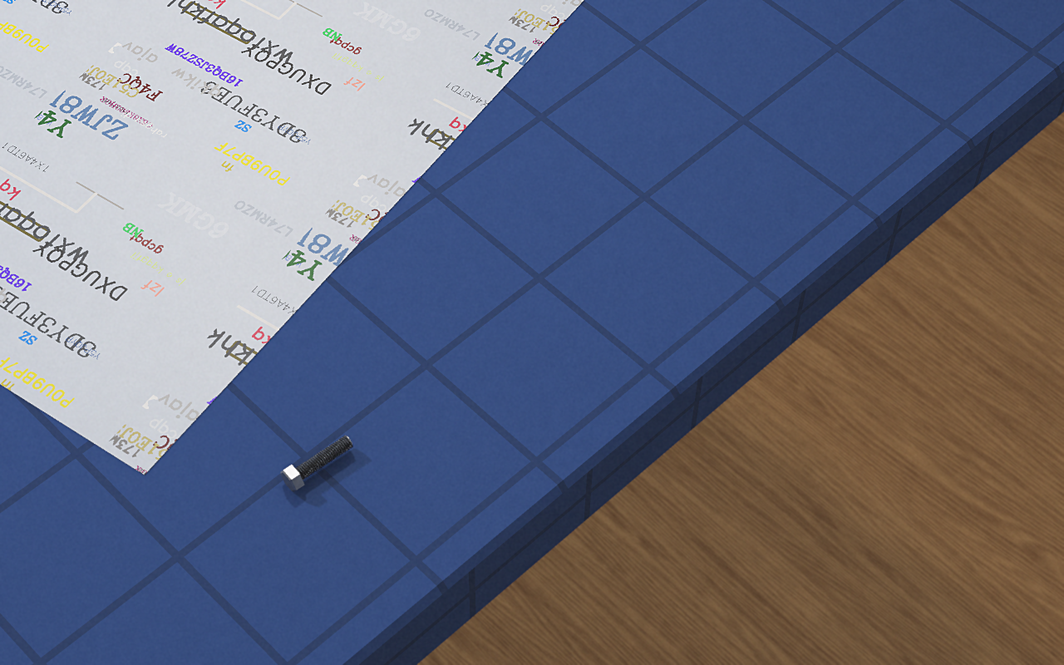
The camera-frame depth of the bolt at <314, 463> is 512 mm.
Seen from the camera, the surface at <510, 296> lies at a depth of 551 mm.
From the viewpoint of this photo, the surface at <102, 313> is 545 mm away.
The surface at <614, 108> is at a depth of 592 mm.
